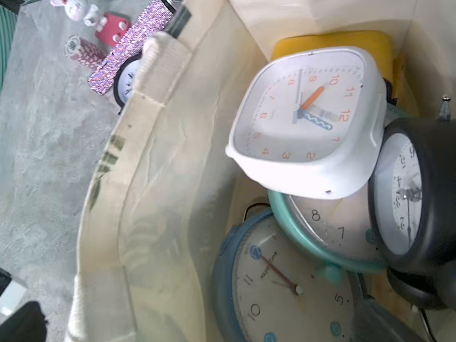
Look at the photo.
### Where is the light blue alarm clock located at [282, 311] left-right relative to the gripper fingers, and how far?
Right 66 millimetres

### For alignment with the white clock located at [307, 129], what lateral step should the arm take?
Right 73 millimetres

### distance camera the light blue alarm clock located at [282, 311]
About 236 millimetres

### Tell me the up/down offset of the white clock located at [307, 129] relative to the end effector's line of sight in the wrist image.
Up 3 millimetres

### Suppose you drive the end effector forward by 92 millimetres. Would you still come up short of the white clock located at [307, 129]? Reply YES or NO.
YES

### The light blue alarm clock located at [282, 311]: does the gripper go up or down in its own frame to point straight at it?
Down

